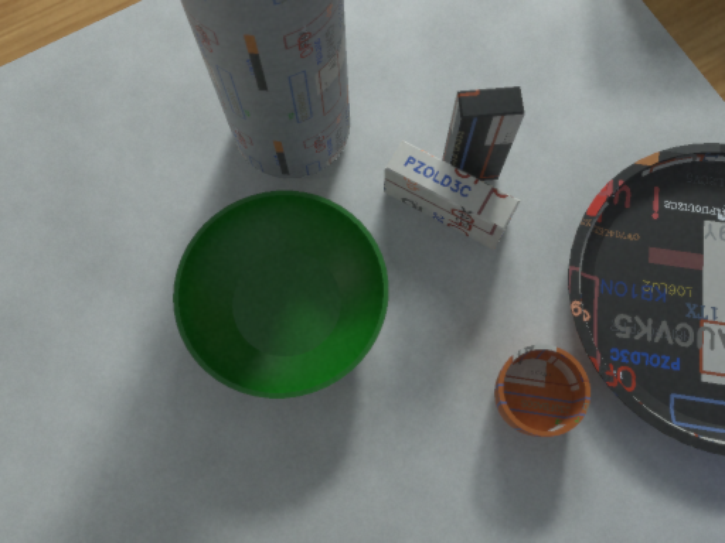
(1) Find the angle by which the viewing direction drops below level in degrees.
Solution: 73°
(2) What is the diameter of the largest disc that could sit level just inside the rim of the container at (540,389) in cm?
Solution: 3.1 cm
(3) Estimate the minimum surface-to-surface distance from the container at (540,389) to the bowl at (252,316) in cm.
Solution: 4.9 cm
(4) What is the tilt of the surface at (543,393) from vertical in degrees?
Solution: 90°
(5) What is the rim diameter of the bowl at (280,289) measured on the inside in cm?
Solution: 8.1 cm
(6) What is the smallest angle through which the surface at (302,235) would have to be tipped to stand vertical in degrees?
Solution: 50°
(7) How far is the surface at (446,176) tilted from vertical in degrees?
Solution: 90°
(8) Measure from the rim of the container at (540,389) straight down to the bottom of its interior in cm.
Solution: 1.6 cm
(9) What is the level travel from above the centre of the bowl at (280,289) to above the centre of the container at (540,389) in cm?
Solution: 10.9 cm
